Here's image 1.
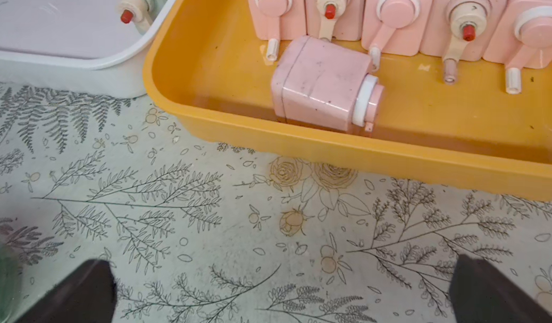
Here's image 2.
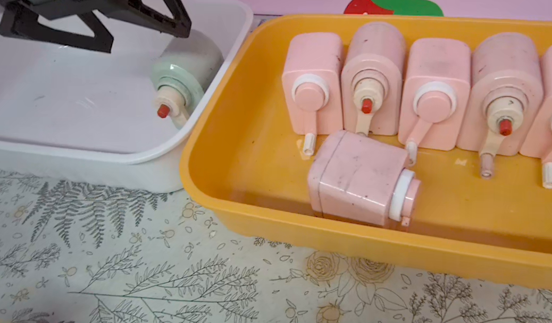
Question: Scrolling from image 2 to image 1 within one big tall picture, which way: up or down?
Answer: down

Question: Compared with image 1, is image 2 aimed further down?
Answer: no

